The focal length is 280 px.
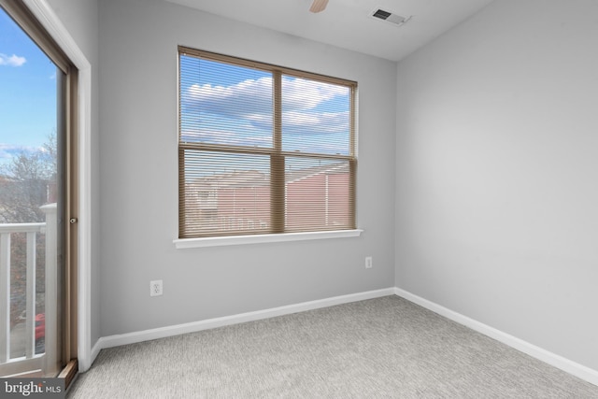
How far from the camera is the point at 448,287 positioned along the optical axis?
2771mm

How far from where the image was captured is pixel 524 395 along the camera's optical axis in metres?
1.66

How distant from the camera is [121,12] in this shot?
2195 mm

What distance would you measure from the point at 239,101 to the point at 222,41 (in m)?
0.52

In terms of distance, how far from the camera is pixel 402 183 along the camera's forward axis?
10.9 ft

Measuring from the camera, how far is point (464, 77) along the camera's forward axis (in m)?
2.61

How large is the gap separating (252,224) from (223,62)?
5.00 feet

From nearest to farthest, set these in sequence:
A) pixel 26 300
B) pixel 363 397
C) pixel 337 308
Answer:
pixel 26 300, pixel 363 397, pixel 337 308

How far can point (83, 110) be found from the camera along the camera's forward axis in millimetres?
1837

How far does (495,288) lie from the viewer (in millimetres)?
2373

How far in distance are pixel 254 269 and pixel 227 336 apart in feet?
2.00

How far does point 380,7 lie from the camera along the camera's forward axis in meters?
2.42

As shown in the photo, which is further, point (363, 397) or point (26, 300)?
point (363, 397)

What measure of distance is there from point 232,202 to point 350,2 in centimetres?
201

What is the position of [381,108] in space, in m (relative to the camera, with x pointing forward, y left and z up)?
(3.29, -0.97, 1.06)

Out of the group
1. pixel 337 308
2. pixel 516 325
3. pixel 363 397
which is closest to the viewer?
pixel 363 397

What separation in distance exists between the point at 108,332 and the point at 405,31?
3724 mm

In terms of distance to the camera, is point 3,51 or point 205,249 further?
point 205,249

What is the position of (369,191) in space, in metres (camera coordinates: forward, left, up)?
(3.24, -0.81, 0.10)

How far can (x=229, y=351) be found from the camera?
2121mm

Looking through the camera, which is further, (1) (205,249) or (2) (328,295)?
(2) (328,295)

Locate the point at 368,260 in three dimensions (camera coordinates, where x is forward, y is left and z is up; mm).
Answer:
(3256, -805, -702)

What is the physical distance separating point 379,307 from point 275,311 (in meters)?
1.11
